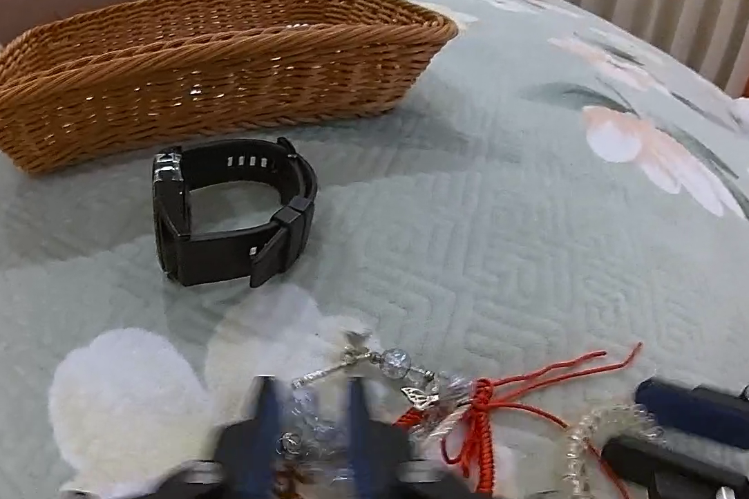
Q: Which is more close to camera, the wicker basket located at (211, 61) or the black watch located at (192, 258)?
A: black watch
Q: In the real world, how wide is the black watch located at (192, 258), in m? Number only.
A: 0.055
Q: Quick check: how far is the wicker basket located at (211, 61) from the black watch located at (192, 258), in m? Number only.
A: 0.094
